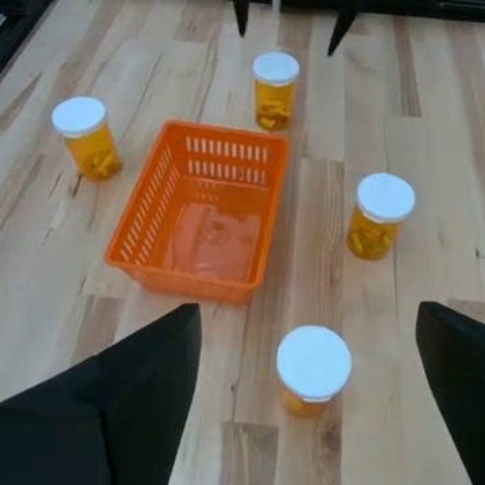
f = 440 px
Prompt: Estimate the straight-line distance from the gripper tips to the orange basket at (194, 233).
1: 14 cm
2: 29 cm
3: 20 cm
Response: 2

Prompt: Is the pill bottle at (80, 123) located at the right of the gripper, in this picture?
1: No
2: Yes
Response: 1

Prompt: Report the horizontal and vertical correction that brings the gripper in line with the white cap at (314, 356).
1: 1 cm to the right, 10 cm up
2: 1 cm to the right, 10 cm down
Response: 2

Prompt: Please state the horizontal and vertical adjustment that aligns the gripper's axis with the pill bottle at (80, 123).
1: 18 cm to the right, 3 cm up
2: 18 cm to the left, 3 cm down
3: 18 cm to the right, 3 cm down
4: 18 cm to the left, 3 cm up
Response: 4

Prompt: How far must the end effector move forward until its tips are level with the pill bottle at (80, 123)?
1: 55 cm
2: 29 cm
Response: 2

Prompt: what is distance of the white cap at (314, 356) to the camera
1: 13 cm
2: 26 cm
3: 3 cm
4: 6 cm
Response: 2

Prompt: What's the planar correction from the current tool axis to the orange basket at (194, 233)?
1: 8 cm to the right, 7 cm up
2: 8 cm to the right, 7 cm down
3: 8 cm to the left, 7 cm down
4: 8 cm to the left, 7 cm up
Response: 3

